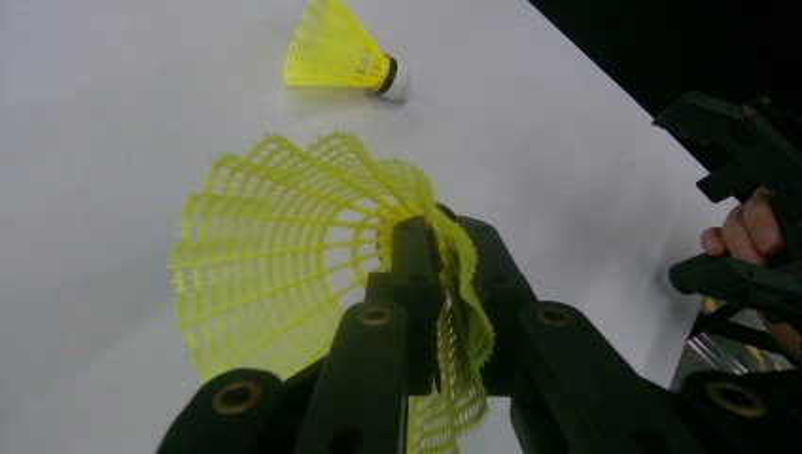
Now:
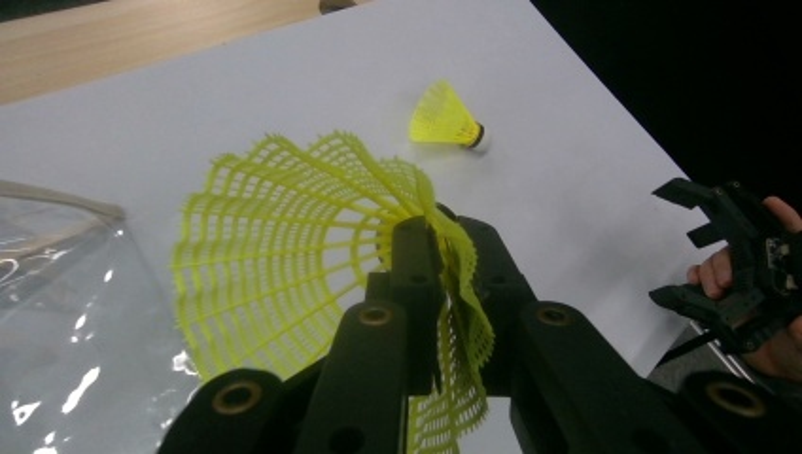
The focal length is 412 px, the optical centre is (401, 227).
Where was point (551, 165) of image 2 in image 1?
[496, 115]
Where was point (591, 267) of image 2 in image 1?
[567, 248]
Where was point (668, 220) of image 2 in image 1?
[650, 178]
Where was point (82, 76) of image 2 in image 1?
out of view
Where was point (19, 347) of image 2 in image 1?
out of view
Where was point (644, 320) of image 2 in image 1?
[645, 309]
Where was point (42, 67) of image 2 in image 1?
out of view
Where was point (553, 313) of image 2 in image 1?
on the gripper
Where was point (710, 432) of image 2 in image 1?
on the gripper
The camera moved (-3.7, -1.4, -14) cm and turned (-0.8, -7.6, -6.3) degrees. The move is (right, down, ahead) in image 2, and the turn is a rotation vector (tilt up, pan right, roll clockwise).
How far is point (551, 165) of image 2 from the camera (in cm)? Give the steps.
In image 1: (496, 115)
Lens distortion: small
With the camera's turn undone = (496, 115) rotated by (0.8, 7.6, 6.3) degrees = (569, 119)
Parallax in y = 119 - 165 = -46 px
Pixels from centre = 119 - 227 = -108 px
Depth = (focal length × move down - pixels from centre × move ahead) / parallax = (412 × (-1.4) - (-108) × (-14)) / (-46) = (-576.8 - 1512) / (-46) = -2088.8 / (-46) = 45.4 cm
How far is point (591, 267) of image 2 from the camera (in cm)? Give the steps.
In image 1: (567, 248)
Lens distortion: small
With the camera's turn undone = (567, 248) rotated by (0.8, 7.6, 6.3) degrees = (631, 266)
Parallax in x = 631 - 591 = 40 px
Pixels from centre = 631 - 401 = 230 px
Depth = (focal length × move right - pixels from centre × move ahead) / parallax = (412 × (-3.7) - 230 × (-14)) / 40 = (-1524.4 - (-3220)) / 40 = 1695.6 / 40 = 42.4 cm
